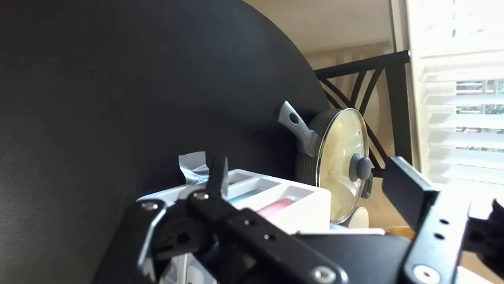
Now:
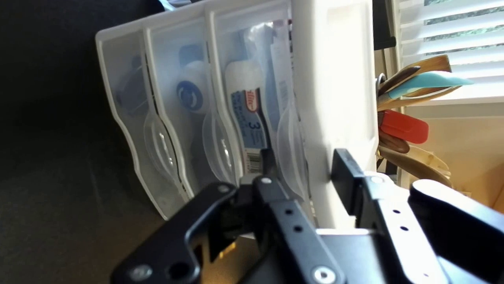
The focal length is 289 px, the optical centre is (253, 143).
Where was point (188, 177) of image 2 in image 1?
out of view
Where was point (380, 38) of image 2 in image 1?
hidden
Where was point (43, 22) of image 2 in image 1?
[107, 197]
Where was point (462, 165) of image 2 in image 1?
out of view
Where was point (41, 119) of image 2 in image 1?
[87, 254]
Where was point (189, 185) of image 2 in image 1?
out of view
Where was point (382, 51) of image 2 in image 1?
hidden
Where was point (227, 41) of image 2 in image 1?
hidden
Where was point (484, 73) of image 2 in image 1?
out of view
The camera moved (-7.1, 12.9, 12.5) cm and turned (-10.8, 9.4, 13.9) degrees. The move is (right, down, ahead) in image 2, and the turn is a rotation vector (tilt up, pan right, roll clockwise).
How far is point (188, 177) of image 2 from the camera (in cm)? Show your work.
Same point in image 1: out of view, so can't triangulate
Estimated depth ≈ 21.9 cm
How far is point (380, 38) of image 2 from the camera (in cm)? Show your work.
Same point in image 1: hidden, so can't triangulate
Estimated depth ≈ 90.8 cm
